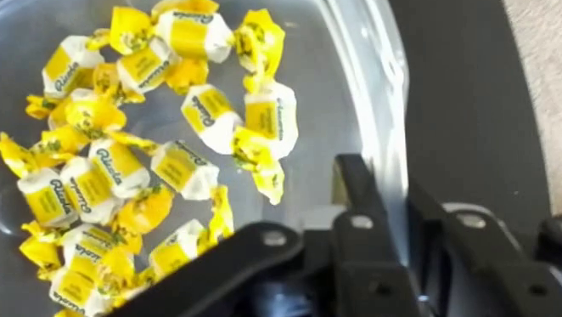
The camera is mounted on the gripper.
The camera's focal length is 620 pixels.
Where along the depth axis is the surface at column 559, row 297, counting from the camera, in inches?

3.9 inches

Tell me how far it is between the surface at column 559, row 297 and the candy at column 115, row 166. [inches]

6.1 inches

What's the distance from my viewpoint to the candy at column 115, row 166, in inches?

8.5 inches

